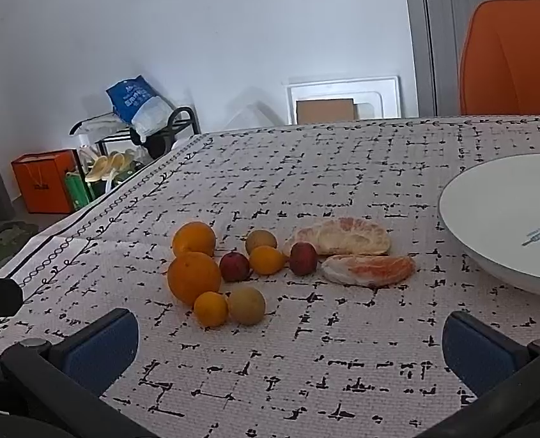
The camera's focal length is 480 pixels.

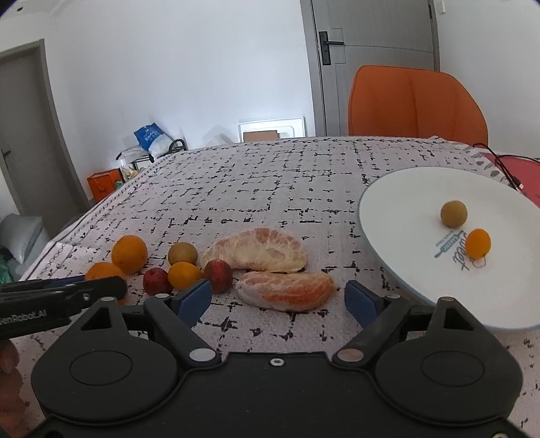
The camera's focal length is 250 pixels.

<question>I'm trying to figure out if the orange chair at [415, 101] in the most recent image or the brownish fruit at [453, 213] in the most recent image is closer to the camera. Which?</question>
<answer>brownish fruit</answer>
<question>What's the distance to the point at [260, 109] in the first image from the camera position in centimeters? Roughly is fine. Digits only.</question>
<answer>206</answer>
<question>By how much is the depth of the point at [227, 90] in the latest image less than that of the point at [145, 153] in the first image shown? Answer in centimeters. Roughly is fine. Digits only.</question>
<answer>61</answer>
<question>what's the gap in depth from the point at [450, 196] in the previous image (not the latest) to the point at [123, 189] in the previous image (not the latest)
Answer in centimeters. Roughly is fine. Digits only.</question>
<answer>25</answer>
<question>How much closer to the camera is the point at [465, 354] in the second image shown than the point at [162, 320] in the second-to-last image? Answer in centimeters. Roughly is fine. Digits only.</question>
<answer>31</answer>
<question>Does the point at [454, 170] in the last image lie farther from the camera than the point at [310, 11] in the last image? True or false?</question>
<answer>false</answer>
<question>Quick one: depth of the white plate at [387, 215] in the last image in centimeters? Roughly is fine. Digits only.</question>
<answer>20</answer>
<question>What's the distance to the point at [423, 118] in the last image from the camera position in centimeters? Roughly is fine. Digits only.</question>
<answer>63</answer>
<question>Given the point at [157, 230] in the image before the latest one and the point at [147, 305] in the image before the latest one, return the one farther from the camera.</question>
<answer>point at [157, 230] in the image before the latest one</answer>
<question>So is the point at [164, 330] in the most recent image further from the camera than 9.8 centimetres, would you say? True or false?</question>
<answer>false</answer>
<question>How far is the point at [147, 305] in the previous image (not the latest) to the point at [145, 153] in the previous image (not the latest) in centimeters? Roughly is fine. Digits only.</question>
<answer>190</answer>
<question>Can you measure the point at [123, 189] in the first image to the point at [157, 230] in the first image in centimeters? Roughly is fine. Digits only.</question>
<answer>16</answer>
